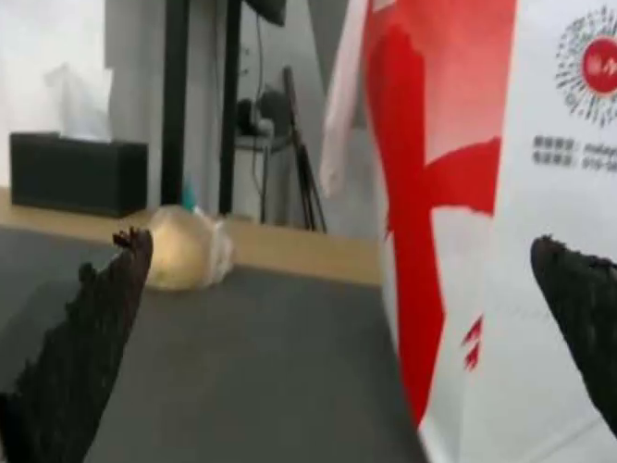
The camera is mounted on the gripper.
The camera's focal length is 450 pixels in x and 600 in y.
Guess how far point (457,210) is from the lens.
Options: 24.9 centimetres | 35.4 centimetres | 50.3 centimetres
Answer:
24.9 centimetres
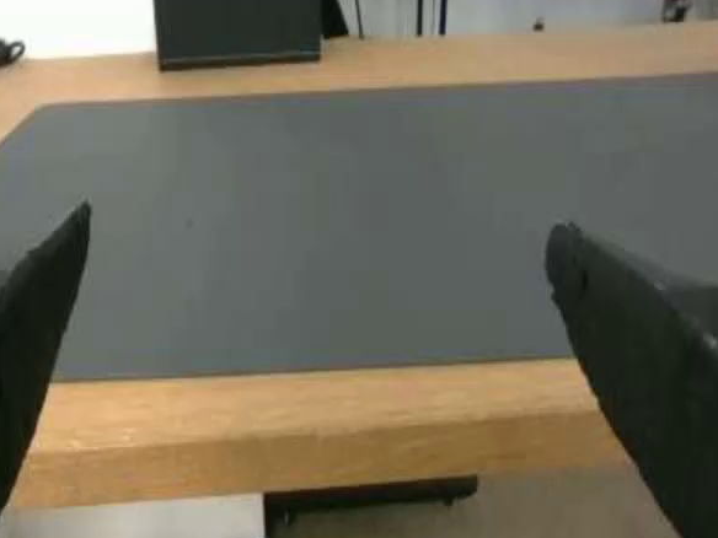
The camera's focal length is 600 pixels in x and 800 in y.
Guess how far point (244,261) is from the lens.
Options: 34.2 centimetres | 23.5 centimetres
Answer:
34.2 centimetres
